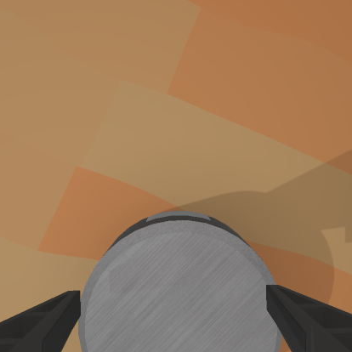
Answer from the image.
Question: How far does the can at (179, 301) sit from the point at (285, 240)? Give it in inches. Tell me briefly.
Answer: 2.7 inches or so.

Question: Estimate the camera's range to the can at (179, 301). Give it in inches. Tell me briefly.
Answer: Approximately 4.7 inches.

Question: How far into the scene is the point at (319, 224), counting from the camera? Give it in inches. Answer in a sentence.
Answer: It's about 6.1 inches away.

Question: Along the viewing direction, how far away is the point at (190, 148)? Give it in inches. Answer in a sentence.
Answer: I'd estimate 6.0 inches.

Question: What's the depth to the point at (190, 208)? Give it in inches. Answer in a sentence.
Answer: That's 6.1 inches.

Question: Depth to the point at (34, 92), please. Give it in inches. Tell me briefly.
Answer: About 5.9 inches from the camera.

